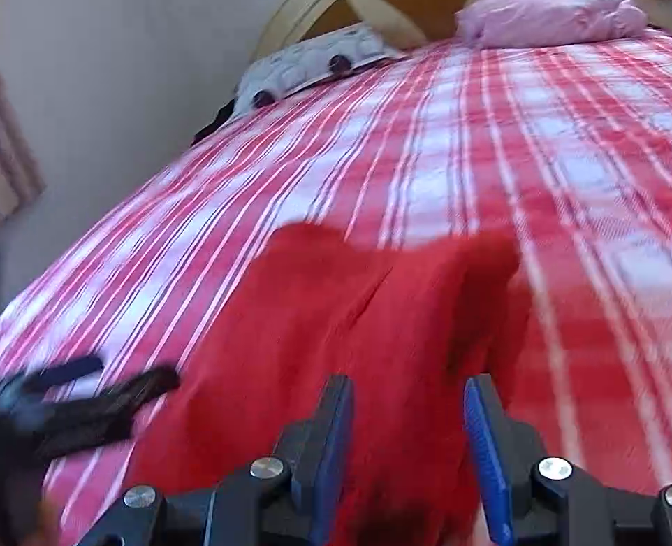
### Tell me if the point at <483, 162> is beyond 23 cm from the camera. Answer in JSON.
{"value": true}

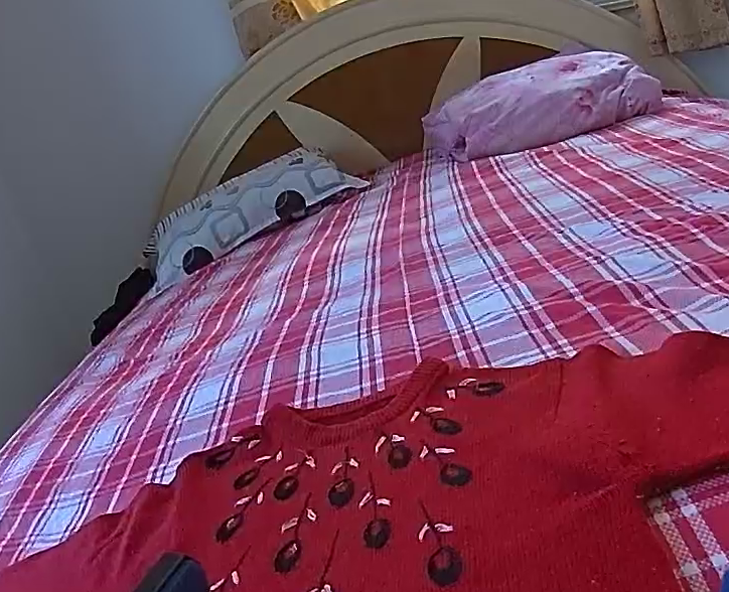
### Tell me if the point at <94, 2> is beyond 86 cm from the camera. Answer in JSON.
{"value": true}

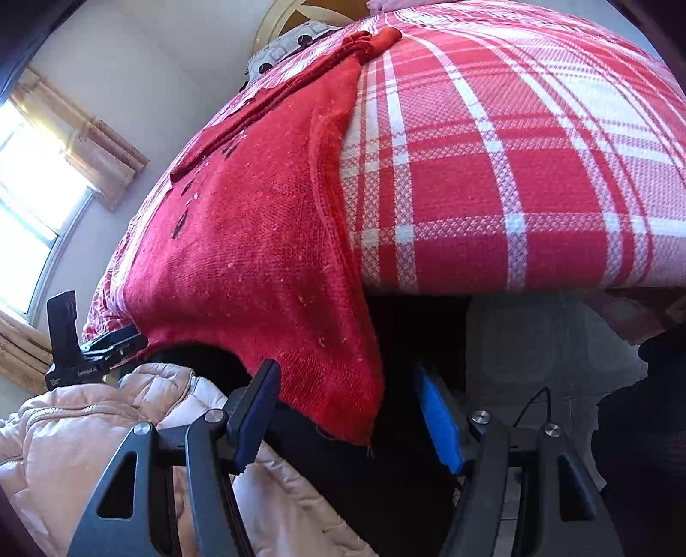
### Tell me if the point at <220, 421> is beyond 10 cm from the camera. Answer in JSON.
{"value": false}

